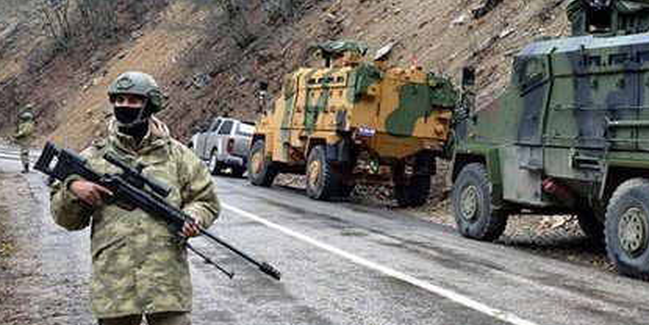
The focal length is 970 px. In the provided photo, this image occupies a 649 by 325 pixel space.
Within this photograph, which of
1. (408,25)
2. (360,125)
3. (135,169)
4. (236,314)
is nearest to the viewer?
(135,169)

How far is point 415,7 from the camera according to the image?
29.0 meters

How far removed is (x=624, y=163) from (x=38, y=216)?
884 cm

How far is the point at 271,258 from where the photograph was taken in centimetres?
1054

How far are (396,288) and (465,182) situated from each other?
459cm

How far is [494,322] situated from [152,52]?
134 feet

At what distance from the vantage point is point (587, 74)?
1085 centimetres

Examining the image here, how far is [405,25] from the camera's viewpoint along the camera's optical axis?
92.8 ft

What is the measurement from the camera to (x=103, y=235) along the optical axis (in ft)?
14.6

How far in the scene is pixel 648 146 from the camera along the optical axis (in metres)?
9.84

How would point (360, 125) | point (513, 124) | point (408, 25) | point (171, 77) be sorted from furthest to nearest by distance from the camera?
point (171, 77)
point (408, 25)
point (360, 125)
point (513, 124)

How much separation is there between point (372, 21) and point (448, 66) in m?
7.64

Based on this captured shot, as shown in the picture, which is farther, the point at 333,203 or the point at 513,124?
the point at 333,203

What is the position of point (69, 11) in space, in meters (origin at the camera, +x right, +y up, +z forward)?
(-15.59, 9.23, 58.96)

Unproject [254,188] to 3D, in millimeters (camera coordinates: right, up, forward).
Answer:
(-1501, -550, 20724)

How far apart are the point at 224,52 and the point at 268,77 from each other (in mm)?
6755

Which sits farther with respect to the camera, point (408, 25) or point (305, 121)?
point (408, 25)

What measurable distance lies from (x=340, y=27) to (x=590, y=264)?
860 inches

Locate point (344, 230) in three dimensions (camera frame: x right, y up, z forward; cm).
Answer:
(27, -92, 1323)

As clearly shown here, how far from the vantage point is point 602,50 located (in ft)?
34.7

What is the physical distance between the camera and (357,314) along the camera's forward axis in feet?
25.2

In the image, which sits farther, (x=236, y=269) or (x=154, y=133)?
(x=236, y=269)

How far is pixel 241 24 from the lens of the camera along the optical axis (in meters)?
37.7
